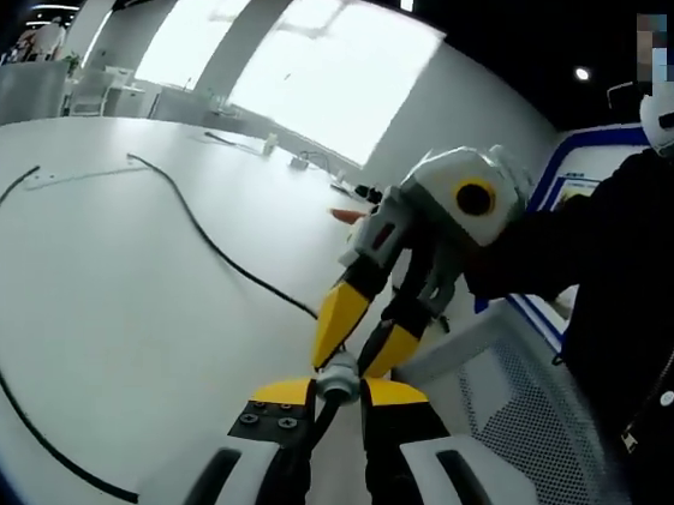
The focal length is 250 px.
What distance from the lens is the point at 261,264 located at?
35.2 cm

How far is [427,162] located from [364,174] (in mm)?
2305

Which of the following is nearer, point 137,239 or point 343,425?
point 343,425

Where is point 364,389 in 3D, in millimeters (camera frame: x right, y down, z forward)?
(13, 61, 102)

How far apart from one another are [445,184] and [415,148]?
2.31 m

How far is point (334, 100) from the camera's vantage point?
87.36 inches

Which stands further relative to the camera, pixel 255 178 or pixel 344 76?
pixel 344 76

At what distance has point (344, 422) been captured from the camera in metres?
0.19

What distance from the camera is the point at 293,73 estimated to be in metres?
2.19

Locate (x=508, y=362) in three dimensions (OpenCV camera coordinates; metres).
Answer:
(0.177, 0.111, 0.198)

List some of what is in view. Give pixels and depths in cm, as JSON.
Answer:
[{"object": "gland", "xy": [335, 382], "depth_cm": 11.0}]

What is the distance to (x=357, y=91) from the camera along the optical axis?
7.037ft

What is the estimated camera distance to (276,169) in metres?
1.07

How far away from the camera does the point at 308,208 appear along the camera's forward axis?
74.7cm

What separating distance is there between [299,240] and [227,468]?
46.6 cm

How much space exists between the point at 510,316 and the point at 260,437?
0.904 feet

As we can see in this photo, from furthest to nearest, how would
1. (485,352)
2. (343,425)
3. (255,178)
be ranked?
1. (255,178)
2. (485,352)
3. (343,425)

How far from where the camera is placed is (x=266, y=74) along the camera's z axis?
224.5 centimetres
